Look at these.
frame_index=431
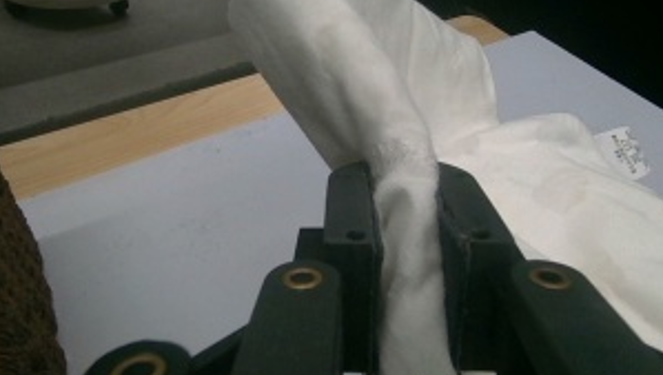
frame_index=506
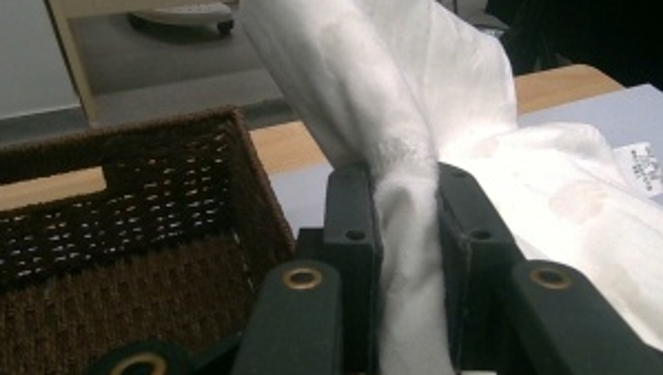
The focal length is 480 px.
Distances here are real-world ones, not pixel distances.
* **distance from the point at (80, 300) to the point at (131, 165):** 10 cm
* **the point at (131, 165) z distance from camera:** 33 cm
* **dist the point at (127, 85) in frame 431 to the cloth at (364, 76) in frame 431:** 155 cm
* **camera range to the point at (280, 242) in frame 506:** 27 cm
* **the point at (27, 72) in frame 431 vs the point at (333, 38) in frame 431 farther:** The point at (27, 72) in frame 431
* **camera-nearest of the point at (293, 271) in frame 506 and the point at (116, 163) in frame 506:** The point at (293, 271) in frame 506
